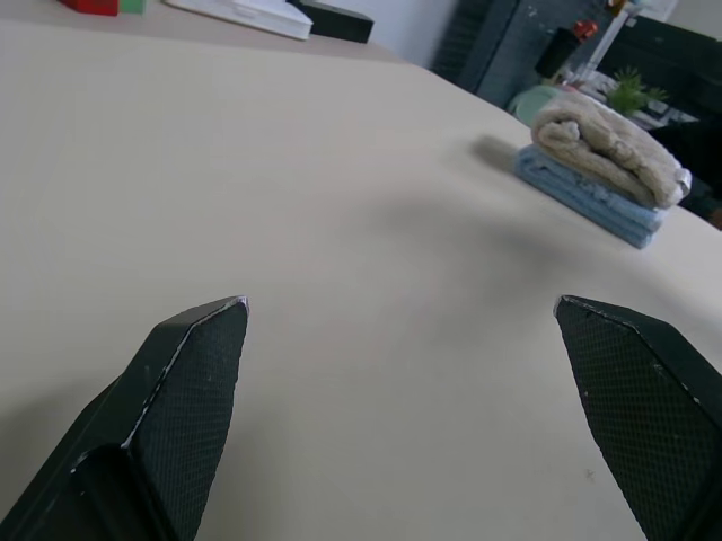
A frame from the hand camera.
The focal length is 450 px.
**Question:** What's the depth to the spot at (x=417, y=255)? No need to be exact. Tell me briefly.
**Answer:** The camera is 25 cm from the spot at (x=417, y=255).

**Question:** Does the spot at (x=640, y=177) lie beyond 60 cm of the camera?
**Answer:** No

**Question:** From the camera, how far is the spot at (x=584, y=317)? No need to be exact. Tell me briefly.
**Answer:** Maybe 9 cm.

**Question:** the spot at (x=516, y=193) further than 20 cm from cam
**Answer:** Yes

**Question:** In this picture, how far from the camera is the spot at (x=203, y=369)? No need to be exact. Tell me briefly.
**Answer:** The camera is 8 cm from the spot at (x=203, y=369).

